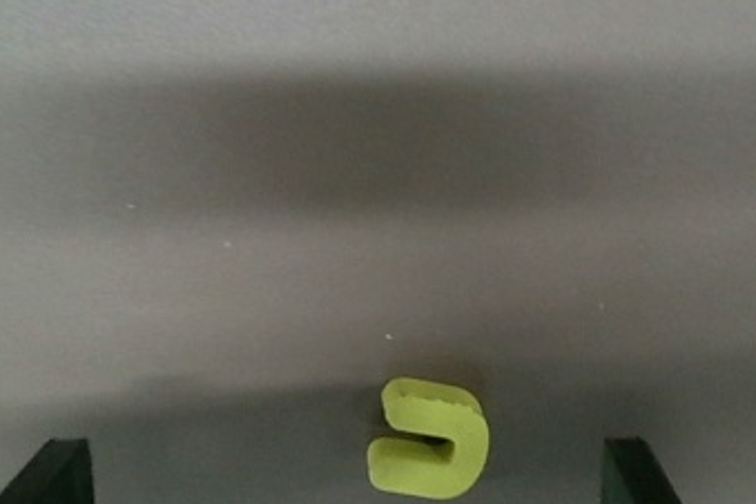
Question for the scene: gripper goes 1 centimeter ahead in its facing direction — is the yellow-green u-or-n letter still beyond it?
Yes.
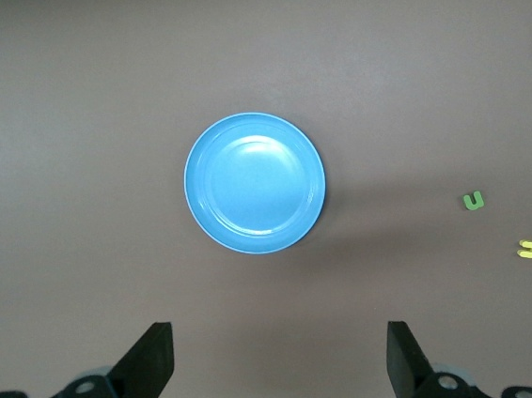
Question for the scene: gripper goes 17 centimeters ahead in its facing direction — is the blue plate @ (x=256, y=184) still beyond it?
Yes.
